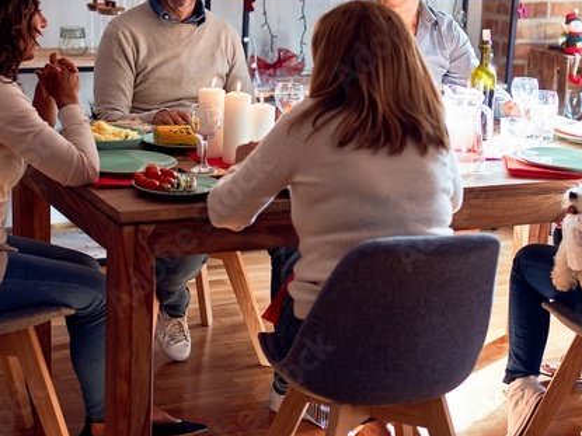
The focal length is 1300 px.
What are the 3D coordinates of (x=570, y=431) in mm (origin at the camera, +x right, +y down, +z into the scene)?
(735, 561, 3412)

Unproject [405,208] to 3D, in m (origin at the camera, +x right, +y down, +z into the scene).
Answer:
(0.22, -0.02, 2.52)

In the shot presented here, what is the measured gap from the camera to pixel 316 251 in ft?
8.42

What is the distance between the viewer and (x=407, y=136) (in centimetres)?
250

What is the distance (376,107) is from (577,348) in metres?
0.89

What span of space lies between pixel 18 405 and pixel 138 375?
70cm

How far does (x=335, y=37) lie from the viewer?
250 centimetres

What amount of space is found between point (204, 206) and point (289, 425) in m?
0.50

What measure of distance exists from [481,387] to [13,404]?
51.3 inches

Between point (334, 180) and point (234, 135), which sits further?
point (234, 135)

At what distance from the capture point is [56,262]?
2.95 meters

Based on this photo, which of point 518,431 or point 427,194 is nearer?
point 427,194

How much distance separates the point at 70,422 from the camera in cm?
336

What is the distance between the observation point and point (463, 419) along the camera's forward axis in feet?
11.4

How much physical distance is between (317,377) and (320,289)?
0.17 meters

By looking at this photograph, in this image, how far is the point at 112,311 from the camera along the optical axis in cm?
270

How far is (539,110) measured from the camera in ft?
10.9

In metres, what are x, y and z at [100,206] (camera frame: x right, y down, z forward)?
(-0.39, -0.02, 2.68)

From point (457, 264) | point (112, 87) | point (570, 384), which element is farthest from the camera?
point (112, 87)

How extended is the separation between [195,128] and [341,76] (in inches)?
28.5

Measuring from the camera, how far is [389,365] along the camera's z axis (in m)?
2.42

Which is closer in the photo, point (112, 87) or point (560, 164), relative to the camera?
point (560, 164)

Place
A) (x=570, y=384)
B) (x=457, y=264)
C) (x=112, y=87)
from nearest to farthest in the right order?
(x=457, y=264), (x=570, y=384), (x=112, y=87)
